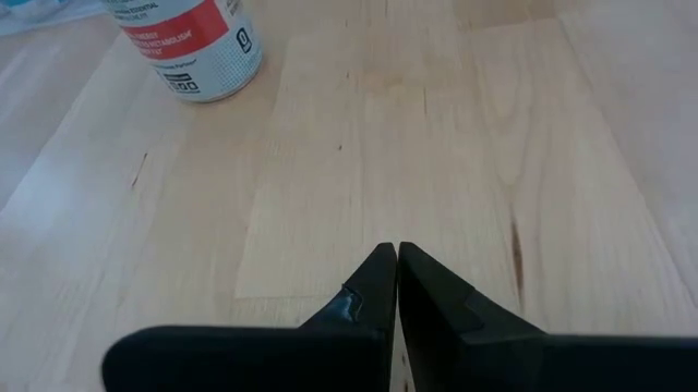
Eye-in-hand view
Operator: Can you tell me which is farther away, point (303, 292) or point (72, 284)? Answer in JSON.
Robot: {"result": "point (72, 284)"}
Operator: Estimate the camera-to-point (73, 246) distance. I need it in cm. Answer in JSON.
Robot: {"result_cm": 15.5}
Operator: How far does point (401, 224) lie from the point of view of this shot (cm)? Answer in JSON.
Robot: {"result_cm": 13.0}
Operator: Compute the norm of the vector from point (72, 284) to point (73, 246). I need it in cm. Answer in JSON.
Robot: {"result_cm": 2.0}
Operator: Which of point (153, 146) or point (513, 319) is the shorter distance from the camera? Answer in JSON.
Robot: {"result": "point (513, 319)"}
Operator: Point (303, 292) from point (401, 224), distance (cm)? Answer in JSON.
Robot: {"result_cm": 4.2}
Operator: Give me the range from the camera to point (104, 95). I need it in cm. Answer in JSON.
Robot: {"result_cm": 21.6}
